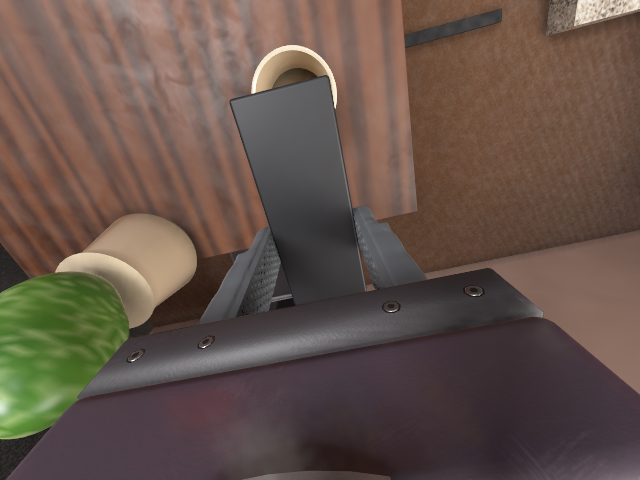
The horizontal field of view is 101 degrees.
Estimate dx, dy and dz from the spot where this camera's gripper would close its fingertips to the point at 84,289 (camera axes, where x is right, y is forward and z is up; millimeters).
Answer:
(-254, 100, -59)

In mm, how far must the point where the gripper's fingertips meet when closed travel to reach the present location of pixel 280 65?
236

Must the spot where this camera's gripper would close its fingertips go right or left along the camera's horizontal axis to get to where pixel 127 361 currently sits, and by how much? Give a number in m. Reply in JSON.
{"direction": "left", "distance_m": 0.049}

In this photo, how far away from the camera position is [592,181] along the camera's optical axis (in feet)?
4.010

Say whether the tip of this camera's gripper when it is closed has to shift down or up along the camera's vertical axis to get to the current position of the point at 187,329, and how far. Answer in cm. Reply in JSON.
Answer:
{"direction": "down", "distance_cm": 3.2}

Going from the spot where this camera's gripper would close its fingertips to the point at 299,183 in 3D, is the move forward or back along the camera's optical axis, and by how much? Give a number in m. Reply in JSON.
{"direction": "back", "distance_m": 0.028}

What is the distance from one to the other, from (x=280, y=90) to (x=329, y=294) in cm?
13.3

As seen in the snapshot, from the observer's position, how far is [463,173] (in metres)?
1.196

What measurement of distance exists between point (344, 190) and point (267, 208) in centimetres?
4.9

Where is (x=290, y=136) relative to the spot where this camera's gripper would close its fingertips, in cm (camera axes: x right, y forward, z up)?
(-1.4, -3.9, 5.2)

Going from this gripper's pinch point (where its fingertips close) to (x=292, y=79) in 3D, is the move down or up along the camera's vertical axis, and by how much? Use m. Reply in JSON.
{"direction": "up", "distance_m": 0.207}

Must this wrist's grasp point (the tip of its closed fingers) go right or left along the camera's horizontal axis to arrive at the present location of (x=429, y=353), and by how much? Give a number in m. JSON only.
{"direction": "right", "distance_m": 0.025}

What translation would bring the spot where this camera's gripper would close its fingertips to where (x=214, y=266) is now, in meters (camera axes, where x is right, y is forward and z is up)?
(-0.552, 1.193, -0.145)

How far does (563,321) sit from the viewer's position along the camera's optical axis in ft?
3.197

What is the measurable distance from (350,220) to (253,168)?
0.067m

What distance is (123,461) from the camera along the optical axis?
0.152 ft

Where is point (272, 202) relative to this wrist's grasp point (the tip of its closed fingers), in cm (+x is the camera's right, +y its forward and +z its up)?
(-2.6, -2.3, 1.8)

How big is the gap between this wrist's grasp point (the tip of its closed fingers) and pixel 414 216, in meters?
1.194

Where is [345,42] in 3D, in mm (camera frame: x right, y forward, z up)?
(33, 336, 253)

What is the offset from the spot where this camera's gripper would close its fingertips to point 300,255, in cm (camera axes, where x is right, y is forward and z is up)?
(-1.0, -0.8, -1.6)
